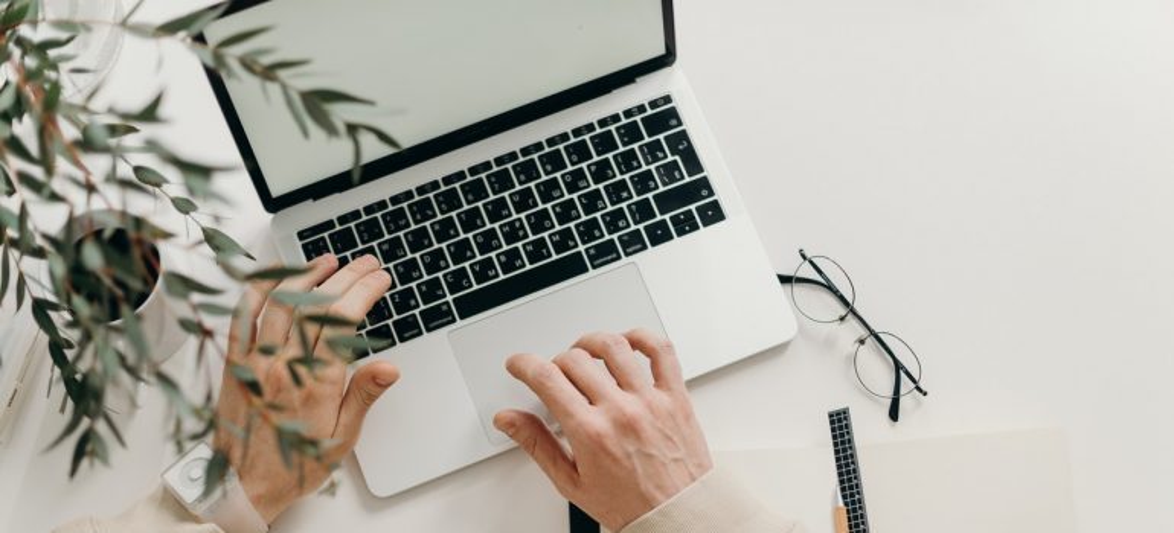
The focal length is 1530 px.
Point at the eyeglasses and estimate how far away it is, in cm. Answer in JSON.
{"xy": [871, 346], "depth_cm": 104.8}
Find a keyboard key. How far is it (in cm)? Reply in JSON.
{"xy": [520, 285], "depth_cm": 102.2}
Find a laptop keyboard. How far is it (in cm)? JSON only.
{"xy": [526, 218], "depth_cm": 102.9}
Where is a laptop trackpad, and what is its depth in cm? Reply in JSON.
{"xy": [546, 337], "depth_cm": 102.1}
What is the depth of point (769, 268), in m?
1.034
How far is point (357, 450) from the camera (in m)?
1.005
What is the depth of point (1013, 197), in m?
1.074
